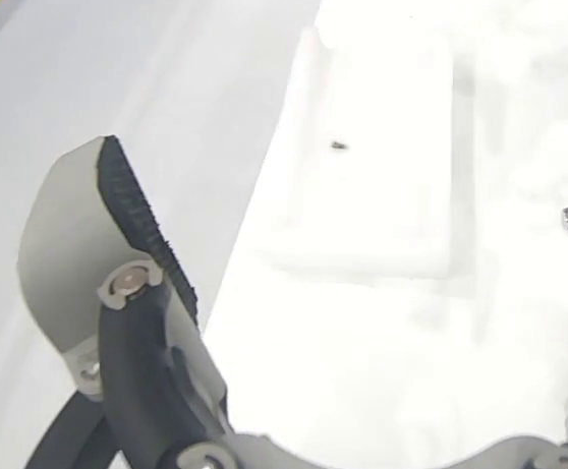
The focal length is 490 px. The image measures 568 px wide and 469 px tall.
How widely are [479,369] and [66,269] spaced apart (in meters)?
0.340

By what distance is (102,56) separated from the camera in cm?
160.6

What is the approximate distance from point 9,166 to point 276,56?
797 mm

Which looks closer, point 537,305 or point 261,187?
point 537,305

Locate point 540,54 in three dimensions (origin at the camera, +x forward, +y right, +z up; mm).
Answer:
(459, 270, 190)

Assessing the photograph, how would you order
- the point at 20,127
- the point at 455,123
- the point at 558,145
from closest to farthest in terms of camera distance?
the point at 558,145
the point at 455,123
the point at 20,127

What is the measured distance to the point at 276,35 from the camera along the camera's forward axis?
1.447 metres

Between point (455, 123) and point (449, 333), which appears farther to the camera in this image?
point (455, 123)

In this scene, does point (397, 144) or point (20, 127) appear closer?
point (397, 144)

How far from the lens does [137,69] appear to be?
1533mm

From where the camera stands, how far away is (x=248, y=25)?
1498 millimetres

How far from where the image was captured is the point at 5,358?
1.213m

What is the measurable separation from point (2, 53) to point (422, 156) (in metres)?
1.798

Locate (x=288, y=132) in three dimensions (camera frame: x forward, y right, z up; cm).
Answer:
(44.8, 0.3, 9.3)

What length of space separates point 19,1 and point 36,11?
122mm

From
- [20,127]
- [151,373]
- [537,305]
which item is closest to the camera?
[151,373]

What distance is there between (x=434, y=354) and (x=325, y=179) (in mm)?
178

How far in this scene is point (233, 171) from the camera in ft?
4.161

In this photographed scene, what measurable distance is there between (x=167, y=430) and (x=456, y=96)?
46.7 centimetres

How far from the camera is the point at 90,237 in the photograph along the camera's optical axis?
0.330ft

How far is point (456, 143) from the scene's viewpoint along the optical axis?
447 millimetres

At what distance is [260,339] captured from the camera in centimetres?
42.5

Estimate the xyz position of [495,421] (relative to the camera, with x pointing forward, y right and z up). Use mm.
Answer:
(348, 151, -136)
